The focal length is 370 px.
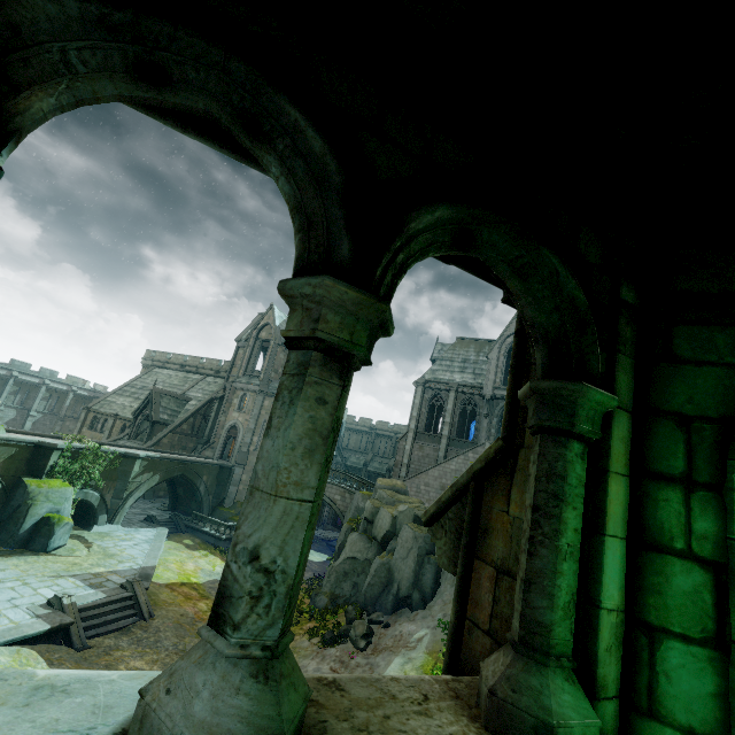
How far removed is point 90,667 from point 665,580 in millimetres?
17402

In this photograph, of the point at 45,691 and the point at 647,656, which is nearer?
the point at 45,691

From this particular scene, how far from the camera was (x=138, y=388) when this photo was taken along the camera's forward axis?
44.5m

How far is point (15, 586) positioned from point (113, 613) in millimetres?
3876

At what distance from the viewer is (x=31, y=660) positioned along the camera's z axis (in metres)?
11.5

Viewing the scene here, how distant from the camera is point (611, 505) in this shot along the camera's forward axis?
181 cm

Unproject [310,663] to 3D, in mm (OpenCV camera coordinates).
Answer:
(-2459, 12793, 15898)

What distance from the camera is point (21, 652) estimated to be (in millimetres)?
11625

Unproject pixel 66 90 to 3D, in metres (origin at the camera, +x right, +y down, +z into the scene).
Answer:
(-0.98, -0.90, 1.20)

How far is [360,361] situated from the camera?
1.45 m

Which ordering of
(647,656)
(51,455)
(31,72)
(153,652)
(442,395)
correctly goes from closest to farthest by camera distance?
1. (31,72)
2. (647,656)
3. (153,652)
4. (51,455)
5. (442,395)

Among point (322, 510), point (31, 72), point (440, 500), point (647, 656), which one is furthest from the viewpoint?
point (322, 510)

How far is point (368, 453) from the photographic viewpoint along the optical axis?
177 feet

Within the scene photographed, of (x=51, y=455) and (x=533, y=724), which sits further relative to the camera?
(x=51, y=455)

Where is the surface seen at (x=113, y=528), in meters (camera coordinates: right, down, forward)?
(-16.67, 10.57, 24.08)

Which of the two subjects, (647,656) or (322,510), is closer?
(647,656)

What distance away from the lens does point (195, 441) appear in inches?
1567

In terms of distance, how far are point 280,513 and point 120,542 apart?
2749 centimetres

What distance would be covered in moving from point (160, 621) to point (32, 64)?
20.7 meters

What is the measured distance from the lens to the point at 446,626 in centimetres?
1634

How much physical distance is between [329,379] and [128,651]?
1856cm

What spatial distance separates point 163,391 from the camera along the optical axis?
123 feet

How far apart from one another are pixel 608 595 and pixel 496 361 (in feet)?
117
